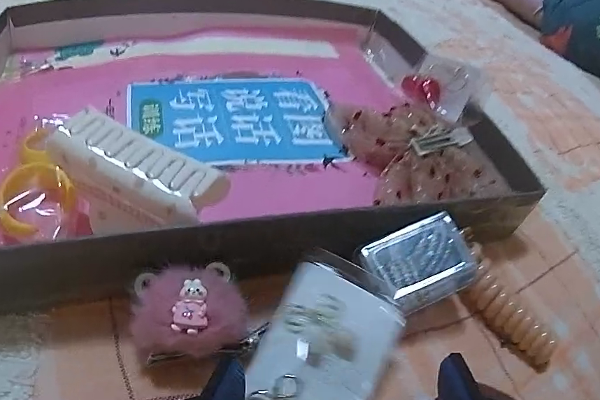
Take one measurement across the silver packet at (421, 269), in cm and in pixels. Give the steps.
True span ≈ 3.3 cm
Edges: (402, 229), (436, 301)
Span in the image = √((436 - 402)² + (301 - 229)²) = 80 px
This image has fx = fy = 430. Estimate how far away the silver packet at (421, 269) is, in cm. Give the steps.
Depth = focal length × true span / span in the image = 430 × 3.3 / 80 = 17.7 cm
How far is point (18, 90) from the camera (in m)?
0.20
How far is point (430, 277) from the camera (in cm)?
17.3
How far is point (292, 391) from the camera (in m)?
0.13
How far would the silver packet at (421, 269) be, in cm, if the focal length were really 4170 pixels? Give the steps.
Depth = focal length × true span / span in the image = 4170 × 3.3 / 80 = 172.0 cm
